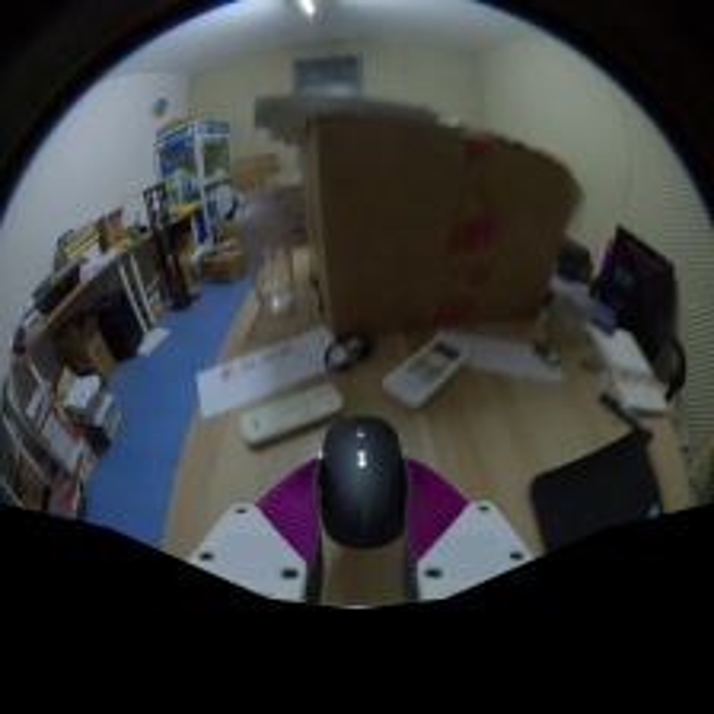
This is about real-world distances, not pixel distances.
Input: Between the point at (132, 247) and the point at (189, 361), what's the distance?
Output: approx. 106.4 centimeters
Input: Estimate the distance from the camera to the point at (145, 425).
Output: approx. 110.4 centimeters
Input: How far does the camera sit from the point at (189, 361)?
Output: approx. 148.6 centimeters
Input: How far from the point at (431, 132) is the point at (170, 275)?
Output: approx. 240.7 centimeters
Input: distance from camera to the point at (170, 275)?
Output: approx. 190.7 centimeters
Input: what's the real distance the point at (441, 492) to the point at (145, 425)
Output: approx. 154.9 centimeters
